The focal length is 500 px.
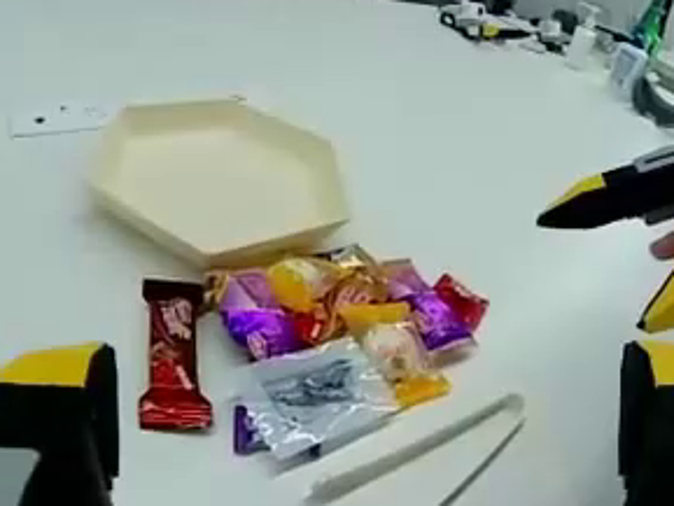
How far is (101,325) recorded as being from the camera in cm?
26.6

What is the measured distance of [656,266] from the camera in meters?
0.461

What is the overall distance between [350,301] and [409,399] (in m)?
0.076

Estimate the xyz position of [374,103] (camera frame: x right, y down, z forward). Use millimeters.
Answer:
(48, -194, 622)

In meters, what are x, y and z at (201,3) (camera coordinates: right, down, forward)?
(-0.266, -0.458, 0.820)

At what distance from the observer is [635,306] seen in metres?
0.398

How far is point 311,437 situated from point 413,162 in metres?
0.351

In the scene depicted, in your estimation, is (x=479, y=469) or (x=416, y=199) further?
(x=416, y=199)

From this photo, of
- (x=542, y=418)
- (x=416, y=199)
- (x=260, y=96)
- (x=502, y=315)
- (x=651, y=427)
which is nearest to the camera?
(x=651, y=427)

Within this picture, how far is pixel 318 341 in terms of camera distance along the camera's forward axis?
0.289 metres

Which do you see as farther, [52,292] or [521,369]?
[521,369]

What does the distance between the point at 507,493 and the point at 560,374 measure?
11.1cm

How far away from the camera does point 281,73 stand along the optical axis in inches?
24.71

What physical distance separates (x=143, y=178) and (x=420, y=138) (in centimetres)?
33.4

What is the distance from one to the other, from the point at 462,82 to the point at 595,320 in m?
0.554

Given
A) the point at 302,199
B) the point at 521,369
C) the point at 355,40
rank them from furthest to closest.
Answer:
the point at 355,40, the point at 302,199, the point at 521,369

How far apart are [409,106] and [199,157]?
1.120ft

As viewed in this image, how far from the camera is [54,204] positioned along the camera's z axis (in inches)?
12.79

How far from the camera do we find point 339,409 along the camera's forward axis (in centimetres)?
25.8

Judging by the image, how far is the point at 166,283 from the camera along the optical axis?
0.287 meters

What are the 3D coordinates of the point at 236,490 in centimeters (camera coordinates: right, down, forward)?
(-4.9, 11.8, 21.7)

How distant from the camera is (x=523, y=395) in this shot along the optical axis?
0.300 m

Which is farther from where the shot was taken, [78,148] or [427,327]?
[78,148]
